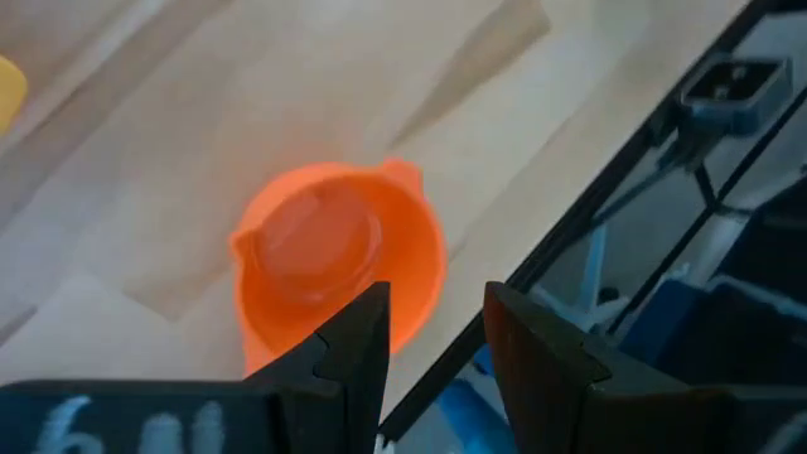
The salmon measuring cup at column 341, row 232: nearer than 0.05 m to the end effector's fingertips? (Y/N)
N
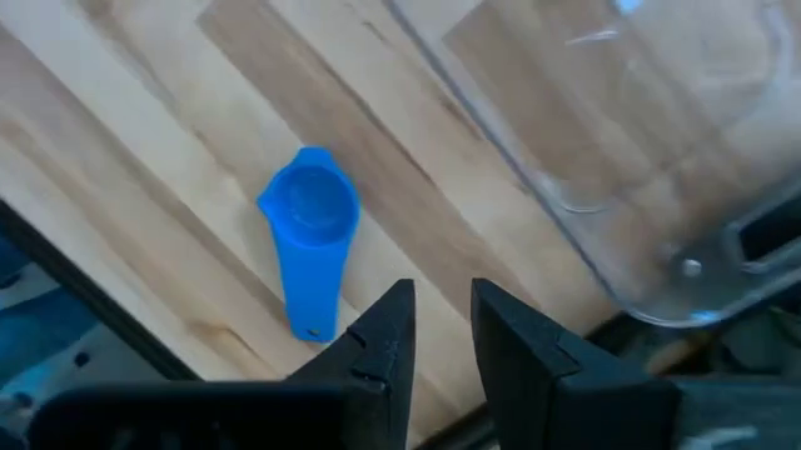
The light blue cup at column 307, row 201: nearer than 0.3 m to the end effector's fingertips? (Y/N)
Y
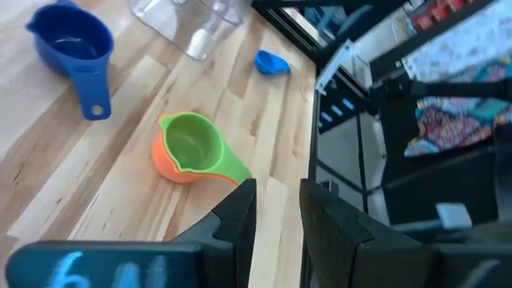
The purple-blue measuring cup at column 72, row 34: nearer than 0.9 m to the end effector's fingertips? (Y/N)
Y
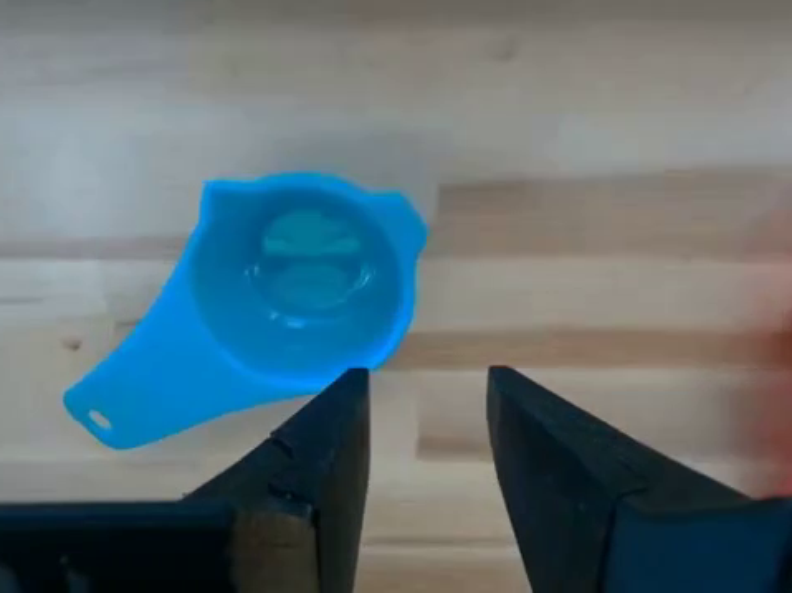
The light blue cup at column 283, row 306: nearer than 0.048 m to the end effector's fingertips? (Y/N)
N
